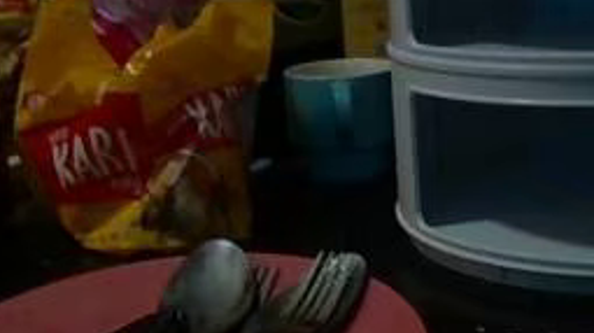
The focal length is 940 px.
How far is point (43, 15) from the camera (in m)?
0.60
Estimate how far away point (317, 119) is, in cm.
66.4
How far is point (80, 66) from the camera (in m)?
0.58
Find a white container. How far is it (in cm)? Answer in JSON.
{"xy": [483, 213], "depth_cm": 52.6}
